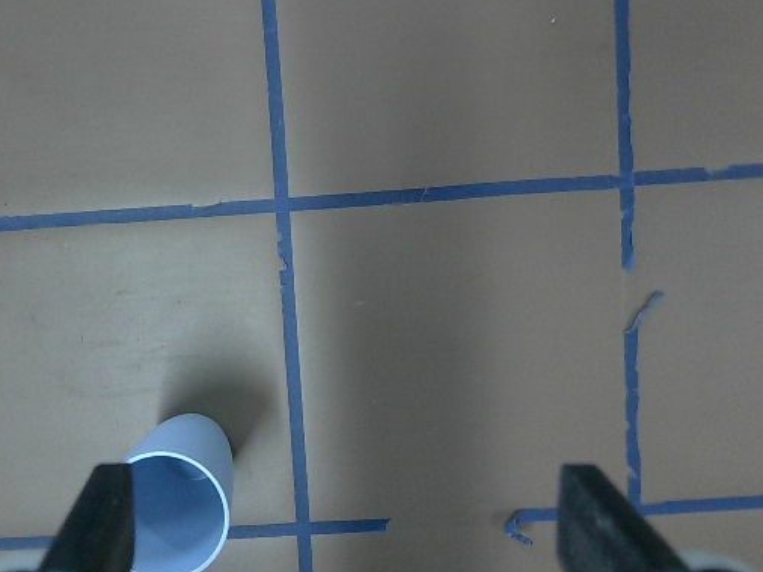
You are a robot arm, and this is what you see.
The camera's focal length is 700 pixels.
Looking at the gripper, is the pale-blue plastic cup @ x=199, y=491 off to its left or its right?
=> left
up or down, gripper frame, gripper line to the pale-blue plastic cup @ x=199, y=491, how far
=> down by 16.7 cm
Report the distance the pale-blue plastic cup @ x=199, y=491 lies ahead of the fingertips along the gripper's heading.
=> 33.0 cm
